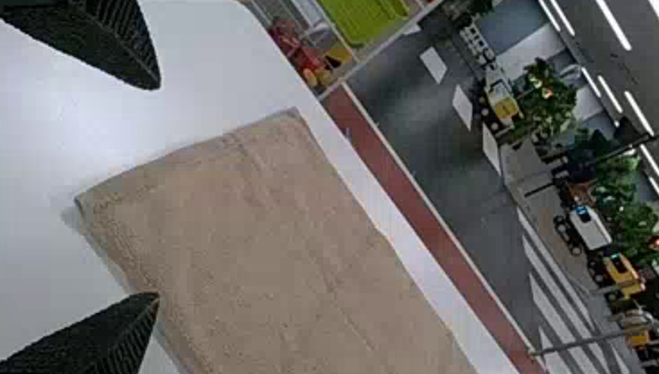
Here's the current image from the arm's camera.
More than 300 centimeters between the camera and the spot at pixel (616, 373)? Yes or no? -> Yes.
